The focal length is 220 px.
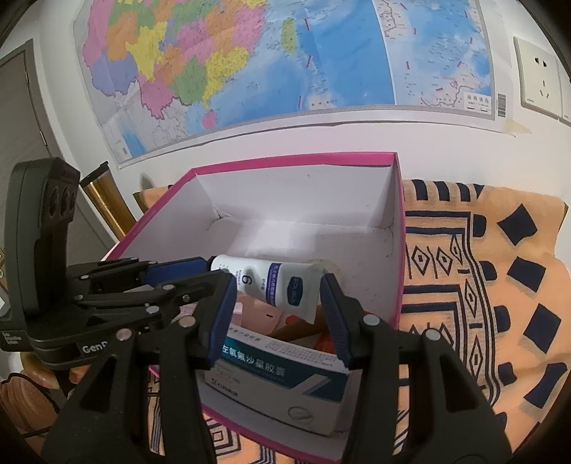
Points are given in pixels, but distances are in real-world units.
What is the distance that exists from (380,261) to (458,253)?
0.11 m

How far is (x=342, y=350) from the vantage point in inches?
2.84

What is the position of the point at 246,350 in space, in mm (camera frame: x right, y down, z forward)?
(-21, 86, 130)

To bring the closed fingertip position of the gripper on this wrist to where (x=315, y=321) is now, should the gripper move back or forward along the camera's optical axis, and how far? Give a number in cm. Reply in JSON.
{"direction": "forward", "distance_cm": 4.3}

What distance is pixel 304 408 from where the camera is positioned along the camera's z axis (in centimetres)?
10.5

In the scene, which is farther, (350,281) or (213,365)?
(350,281)

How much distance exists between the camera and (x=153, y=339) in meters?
0.07

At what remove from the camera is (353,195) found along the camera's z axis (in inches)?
9.44

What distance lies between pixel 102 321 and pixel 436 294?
0.27 m

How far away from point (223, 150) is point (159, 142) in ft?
0.60

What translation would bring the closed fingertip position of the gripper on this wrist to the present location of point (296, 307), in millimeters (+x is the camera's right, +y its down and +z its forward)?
(10, 13, -5)

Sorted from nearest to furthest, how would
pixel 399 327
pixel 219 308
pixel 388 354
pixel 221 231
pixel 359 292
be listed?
pixel 388 354, pixel 219 308, pixel 399 327, pixel 359 292, pixel 221 231

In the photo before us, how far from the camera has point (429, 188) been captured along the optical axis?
0.21 metres

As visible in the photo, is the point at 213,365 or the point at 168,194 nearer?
the point at 213,365

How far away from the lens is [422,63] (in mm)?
143

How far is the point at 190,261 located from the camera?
0.561ft

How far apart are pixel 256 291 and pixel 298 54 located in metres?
0.25

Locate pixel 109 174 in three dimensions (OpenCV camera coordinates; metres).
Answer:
(-0.370, -0.110, 0.373)

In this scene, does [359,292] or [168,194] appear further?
[168,194]

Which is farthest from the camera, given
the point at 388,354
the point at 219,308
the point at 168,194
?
the point at 168,194

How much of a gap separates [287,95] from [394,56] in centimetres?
14.1

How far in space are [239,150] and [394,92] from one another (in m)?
0.24

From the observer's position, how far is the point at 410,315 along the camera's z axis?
0.17 meters

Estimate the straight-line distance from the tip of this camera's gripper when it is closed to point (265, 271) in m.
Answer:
0.02

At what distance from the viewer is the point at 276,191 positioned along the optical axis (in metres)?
0.28

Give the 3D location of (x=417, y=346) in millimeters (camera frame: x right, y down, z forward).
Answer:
(52, 45, 60)

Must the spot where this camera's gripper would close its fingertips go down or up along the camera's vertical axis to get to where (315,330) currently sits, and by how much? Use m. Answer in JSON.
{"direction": "down", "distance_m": 0.055}
